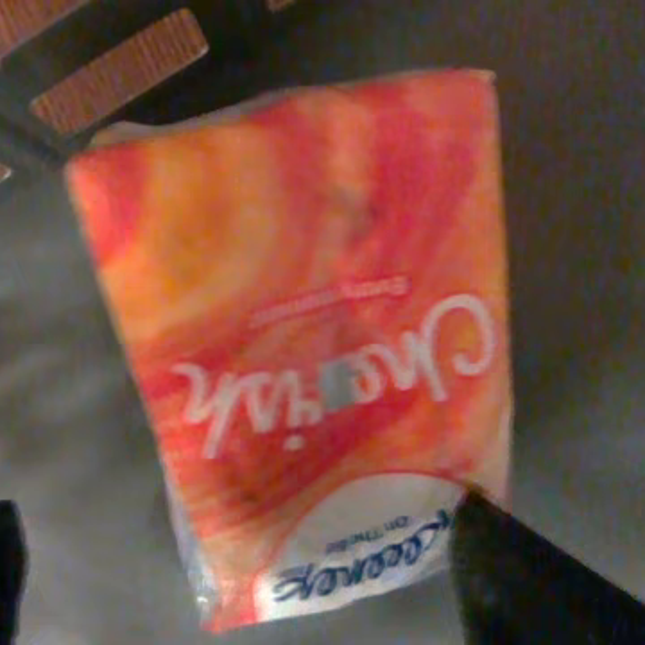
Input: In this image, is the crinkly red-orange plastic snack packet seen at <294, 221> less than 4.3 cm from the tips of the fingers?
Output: No.
